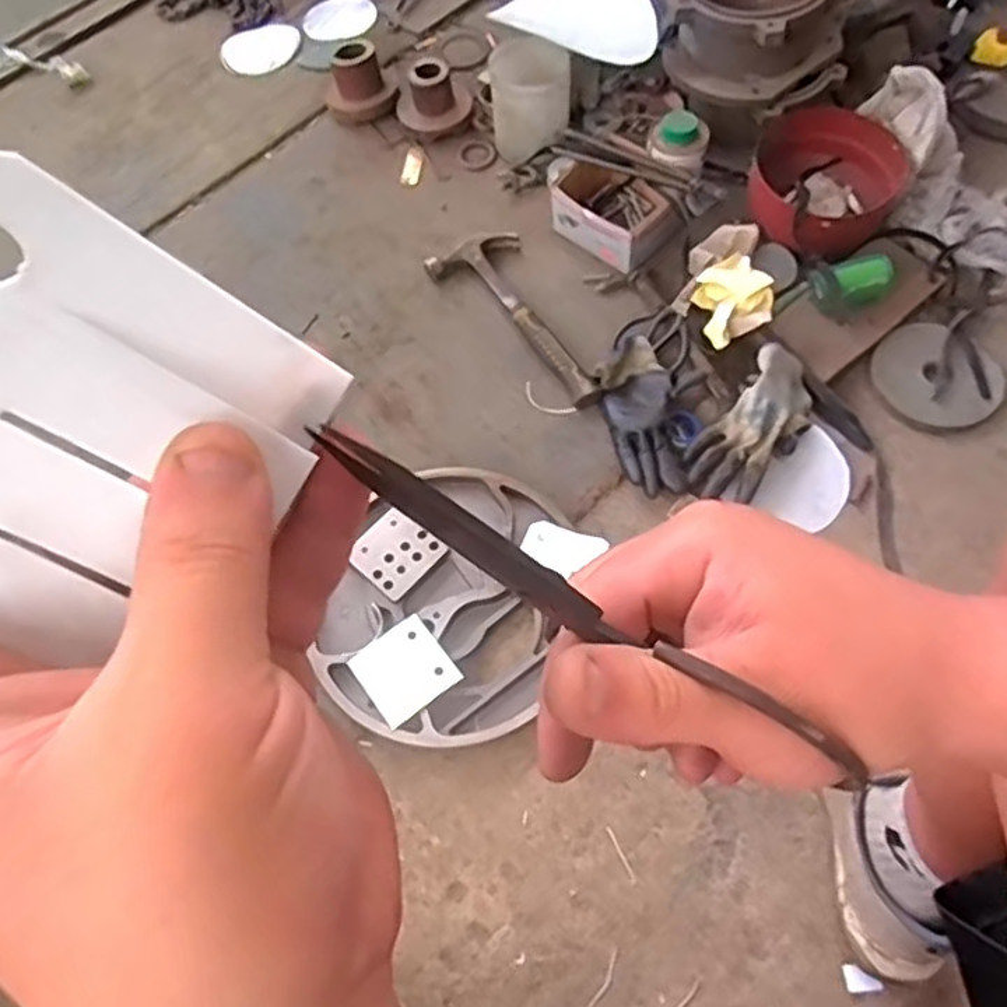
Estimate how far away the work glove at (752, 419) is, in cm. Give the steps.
Edge pixels: (800, 361), (699, 497)
Actual size across the view ≈ 20.5 cm
Size in pixels = √((800 − 699)² + (497 − 361)²) = 169 px
Focal length ≈ 820 px
Distance from the camera = focal length × actual size ÷ size in pixels = 820 × 20.5 ÷ 169 = 99.5 cm
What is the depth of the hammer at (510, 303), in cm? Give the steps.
Edge pixels: (429, 257), (595, 404)
Actual size across the view ≈ 30.3 cm
Size in pixels = √((595 − 429)² + (404 − 257)²) = 222 px
Distance from the camera = focal length × actual size ÷ size in pixels = 820 × 30.3 ÷ 222 = 111.9 cm
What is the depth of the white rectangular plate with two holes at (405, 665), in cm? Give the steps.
Edge pixels: (367, 697), (440, 644)
Actual size across the view ≈ 9.6 cm
Size in pixels = √((440 − 367)² + (697 − 644)²) = 90 px
Distance from the camera = focal length × actual size ÷ size in pixels = 820 × 9.6 ÷ 90 = 87.5 cm
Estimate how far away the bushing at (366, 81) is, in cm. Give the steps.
Edge pixels: (361, 39), (361, 124)
Actual size across the view ≈ 14.0 cm
Size in pixels = 124 − 39 = 85 px
Distance from the camera = focal length × actual size ÷ size in pixels = 820 × 14.0 ÷ 85 = 135.1 cm
